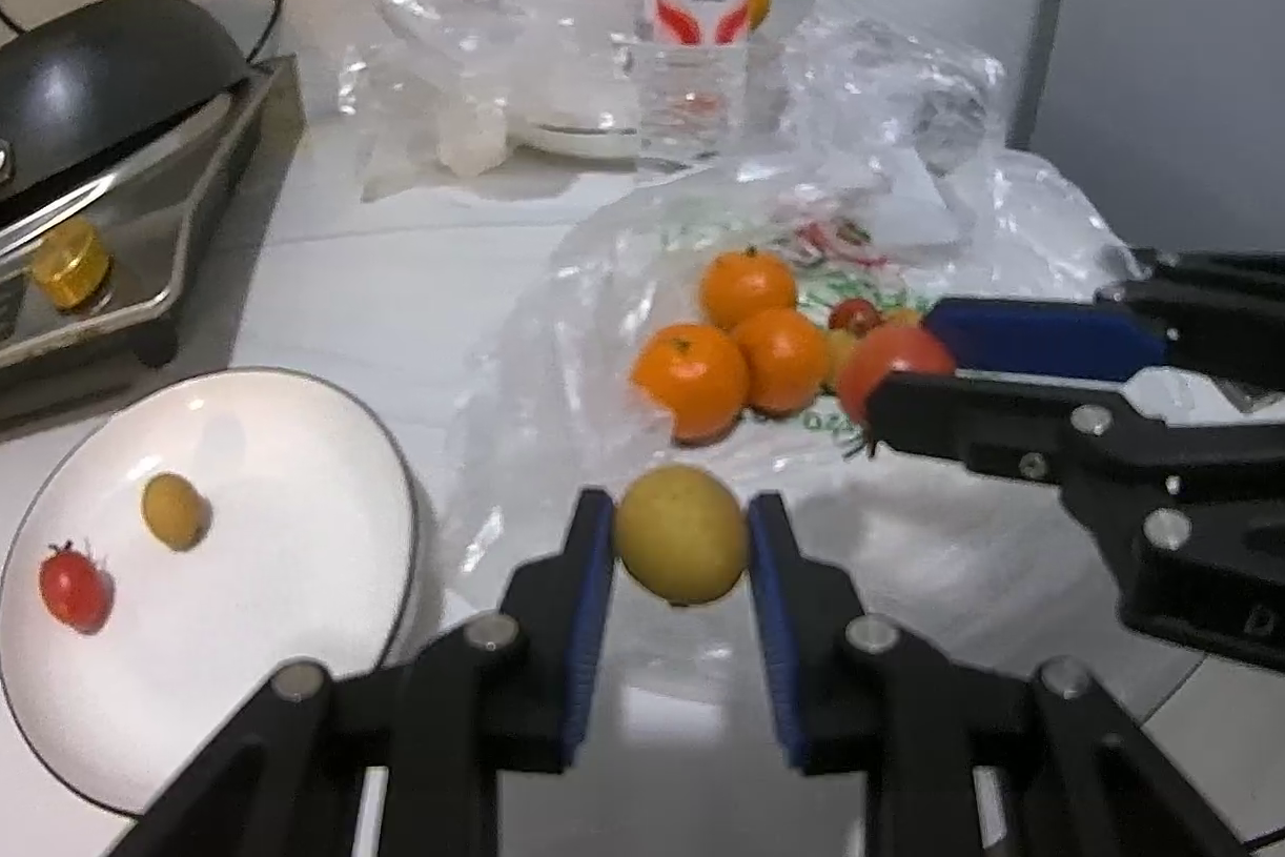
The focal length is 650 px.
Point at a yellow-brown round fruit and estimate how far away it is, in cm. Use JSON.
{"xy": [682, 533], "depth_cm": 10.6}
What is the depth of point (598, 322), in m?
0.214
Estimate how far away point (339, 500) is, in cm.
20.0
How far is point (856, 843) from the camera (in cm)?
13.1
